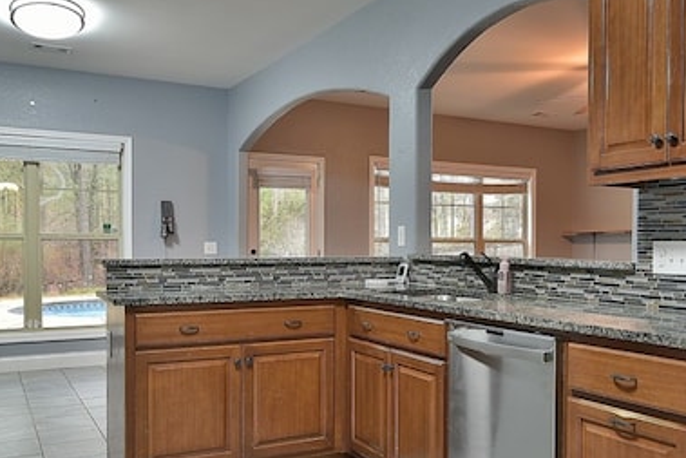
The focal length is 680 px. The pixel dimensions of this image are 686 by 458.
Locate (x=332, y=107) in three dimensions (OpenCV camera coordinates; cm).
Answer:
(-10, -128, 734)

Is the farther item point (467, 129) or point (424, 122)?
point (467, 129)

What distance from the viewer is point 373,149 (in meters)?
7.55

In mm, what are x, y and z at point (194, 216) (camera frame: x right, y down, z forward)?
(-1420, -116, 6758)

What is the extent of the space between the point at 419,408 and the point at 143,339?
3.92 ft

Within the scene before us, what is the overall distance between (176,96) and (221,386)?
4.30 meters

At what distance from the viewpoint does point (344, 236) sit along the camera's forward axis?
729cm

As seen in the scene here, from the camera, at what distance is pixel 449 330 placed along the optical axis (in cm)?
254

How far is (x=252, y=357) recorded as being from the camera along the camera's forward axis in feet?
10.2

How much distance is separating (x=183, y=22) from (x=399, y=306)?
3.07m

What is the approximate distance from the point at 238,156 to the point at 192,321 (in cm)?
384

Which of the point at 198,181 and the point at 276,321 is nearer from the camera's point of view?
the point at 276,321

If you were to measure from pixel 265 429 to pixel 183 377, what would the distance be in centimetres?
46

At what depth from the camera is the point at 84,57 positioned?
19.4ft

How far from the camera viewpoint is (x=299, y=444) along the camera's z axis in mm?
3249

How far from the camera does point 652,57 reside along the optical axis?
6.81 feet

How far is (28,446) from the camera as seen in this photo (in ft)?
12.5

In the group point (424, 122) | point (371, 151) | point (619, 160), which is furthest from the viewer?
point (371, 151)

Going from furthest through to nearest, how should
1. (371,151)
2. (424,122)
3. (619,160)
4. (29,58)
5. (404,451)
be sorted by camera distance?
(371,151)
(29,58)
(424,122)
(404,451)
(619,160)

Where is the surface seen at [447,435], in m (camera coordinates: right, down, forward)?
(0.40, 0.78, 2.52)

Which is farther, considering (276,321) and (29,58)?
(29,58)

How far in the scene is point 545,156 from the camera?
27.9ft

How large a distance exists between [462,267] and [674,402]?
1.82m
